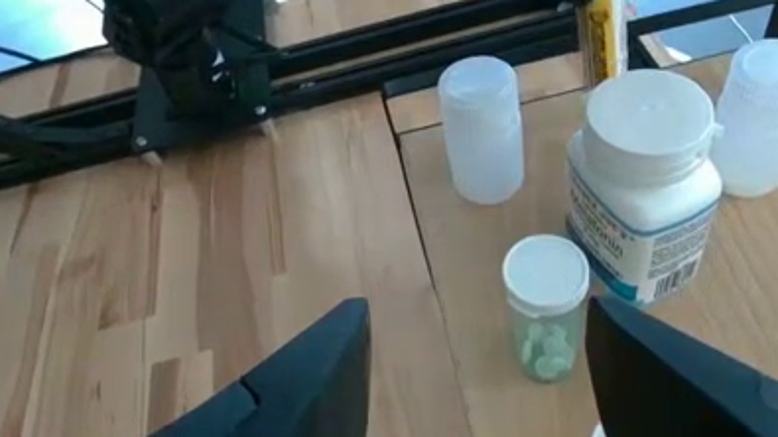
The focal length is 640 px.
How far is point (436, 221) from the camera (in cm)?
29.1
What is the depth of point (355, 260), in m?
0.466
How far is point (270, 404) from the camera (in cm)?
6.8
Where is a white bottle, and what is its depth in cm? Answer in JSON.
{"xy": [645, 184], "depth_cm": 20.2}
